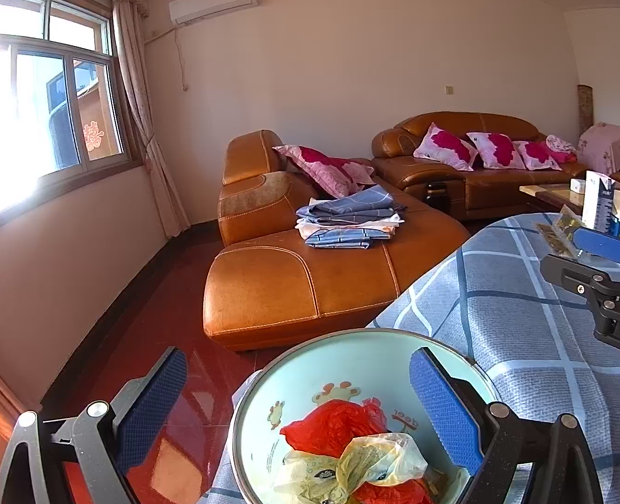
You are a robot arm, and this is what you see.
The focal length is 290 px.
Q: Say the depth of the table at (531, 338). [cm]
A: about 19.9 cm
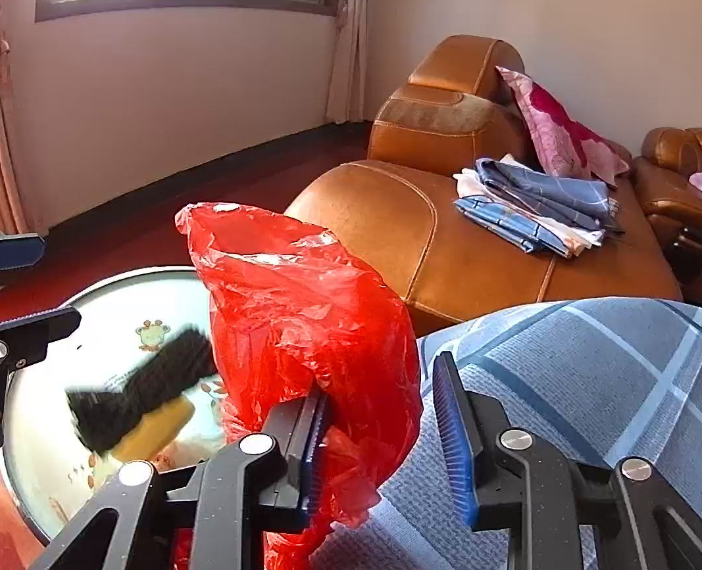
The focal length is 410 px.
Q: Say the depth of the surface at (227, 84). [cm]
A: about 169.8 cm
